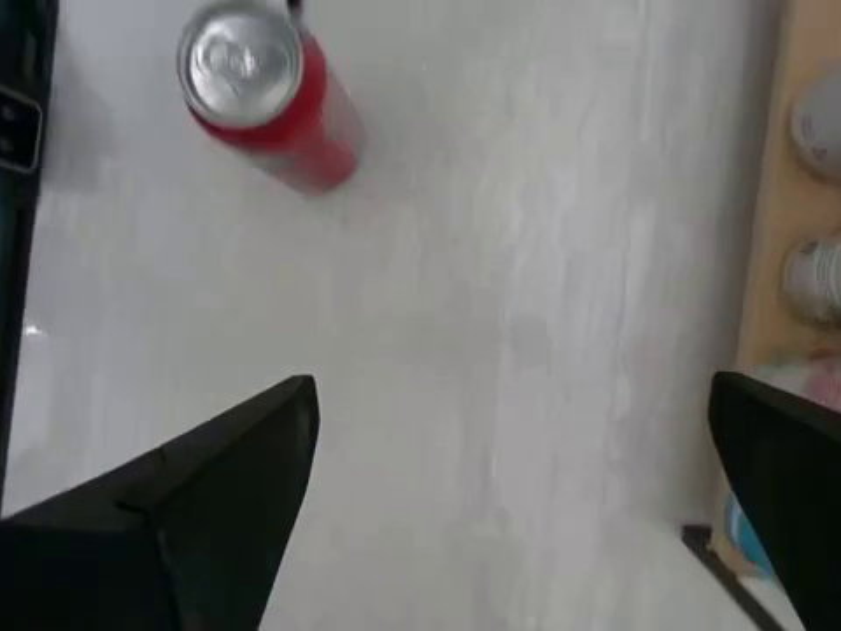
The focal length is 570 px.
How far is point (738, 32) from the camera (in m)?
0.358
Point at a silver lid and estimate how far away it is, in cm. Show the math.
Location: (242, 44)
Edge pixels: (177, 63), (302, 63)
Size in pixels = 302 - 177 = 125 px
Physical size ≈ 5.2 cm
Distance from the camera = focal length * physical size / size in pixels = 570 * 5.2 / 125 = 23.7 cm
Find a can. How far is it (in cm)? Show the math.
Location: (270, 104)
Edge pixels: (209, 131), (326, 66)
Size in pixels = sqrt((326 - 209)^2 + (131 - 66)^2) = 134 px
Physical size ≈ 5.7 cm
Distance from the camera = focal length * physical size / size in pixels = 570 * 5.7 / 134 = 24.2 cm
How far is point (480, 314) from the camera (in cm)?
35.9
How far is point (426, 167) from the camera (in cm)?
35.8
